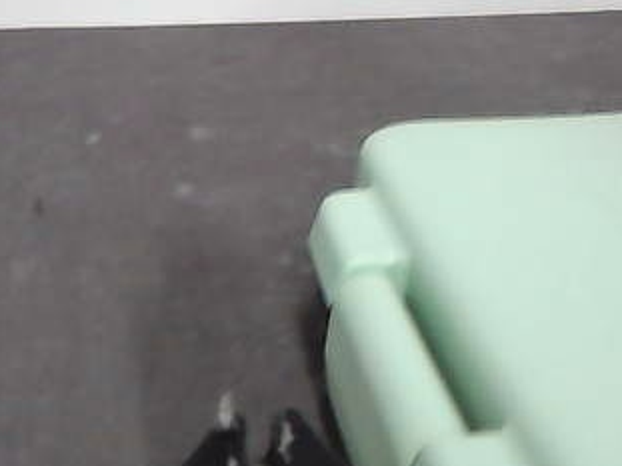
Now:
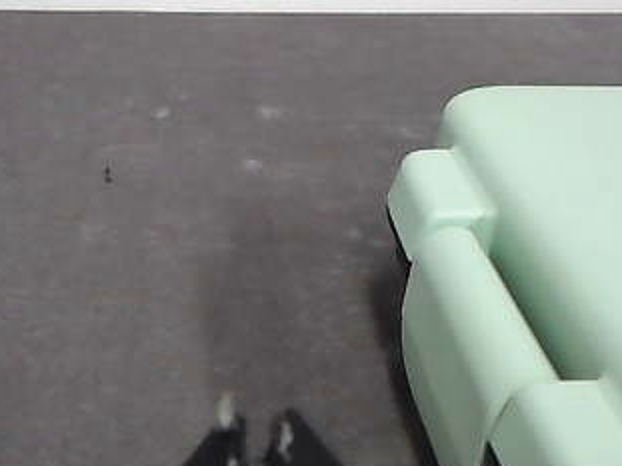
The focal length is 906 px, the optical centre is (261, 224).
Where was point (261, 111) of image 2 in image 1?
[192, 132]
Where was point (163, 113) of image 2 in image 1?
[93, 138]
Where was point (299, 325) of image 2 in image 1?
[231, 358]
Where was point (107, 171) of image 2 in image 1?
[38, 203]
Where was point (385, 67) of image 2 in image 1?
[314, 80]
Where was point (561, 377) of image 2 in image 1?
[468, 426]
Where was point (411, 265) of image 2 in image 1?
[330, 310]
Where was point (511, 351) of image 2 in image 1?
[421, 401]
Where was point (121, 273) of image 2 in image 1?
[54, 312]
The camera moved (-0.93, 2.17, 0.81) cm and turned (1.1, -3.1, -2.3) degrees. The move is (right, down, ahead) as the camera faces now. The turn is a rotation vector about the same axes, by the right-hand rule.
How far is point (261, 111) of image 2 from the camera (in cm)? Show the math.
In image 1: (192, 132)
Lens distortion: small
Corrected for the turn = (192, 132) rotated by (-1.1, 3.1, 2.3) degrees = (245, 148)
Shift in y = 148 - 111 = 37 px
Pixels from centre = 148 - 224 = -76 px
Depth = (focal length × move down - pixels from centre × move ahead) / shift = (906 × 2.17 - (-76) × 0.81) / 37 = (1966.02 - (-61.56)) / 37 = 2027.58 / 37 = 54.8 cm
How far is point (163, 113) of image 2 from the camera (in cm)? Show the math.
In image 1: (93, 138)
Lens distortion: small
Corrected for the turn = (93, 138) rotated by (-1.1, 3.1, 2.3) degrees = (147, 151)
Shift in y = 151 - 113 = 38 px
Pixels from centre = 151 - 224 = -73 px
Depth = (focal length × move down - pixels from centre × move ahead) / shift = (906 × 2.17 - (-73) × 0.81) / 38 = (1966.02 - (-59.13)) / 38 = 2025.15 / 38 = 53.3 cm
